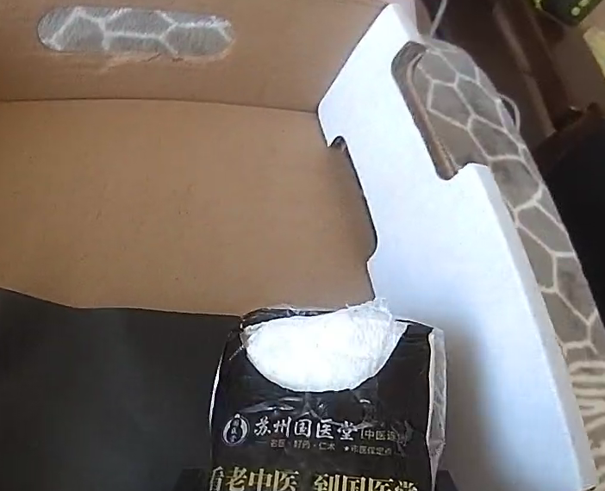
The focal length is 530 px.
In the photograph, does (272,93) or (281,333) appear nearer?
(281,333)

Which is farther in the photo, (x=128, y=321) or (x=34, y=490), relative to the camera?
(x=128, y=321)

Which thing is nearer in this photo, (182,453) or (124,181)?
(182,453)

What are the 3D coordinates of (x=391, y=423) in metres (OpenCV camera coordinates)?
(0.018, 0.036, 0.104)

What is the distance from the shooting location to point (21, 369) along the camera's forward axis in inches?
4.83

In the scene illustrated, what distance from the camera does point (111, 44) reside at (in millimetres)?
169

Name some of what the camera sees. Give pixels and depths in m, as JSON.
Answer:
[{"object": "open brown cardboard box", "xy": [140, 20], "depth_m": 0.165}]

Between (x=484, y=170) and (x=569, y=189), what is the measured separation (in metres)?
0.211

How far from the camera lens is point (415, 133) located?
162mm

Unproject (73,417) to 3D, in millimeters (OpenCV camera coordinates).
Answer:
(-59, 42, 122)

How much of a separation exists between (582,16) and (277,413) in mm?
566

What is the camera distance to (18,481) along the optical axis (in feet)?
0.358

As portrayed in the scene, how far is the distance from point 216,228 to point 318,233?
0.036 metres

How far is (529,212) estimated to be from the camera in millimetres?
253

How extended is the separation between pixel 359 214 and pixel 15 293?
122 mm

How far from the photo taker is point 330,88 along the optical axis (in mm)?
208

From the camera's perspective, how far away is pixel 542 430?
0.112m

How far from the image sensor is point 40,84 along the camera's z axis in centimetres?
17.1
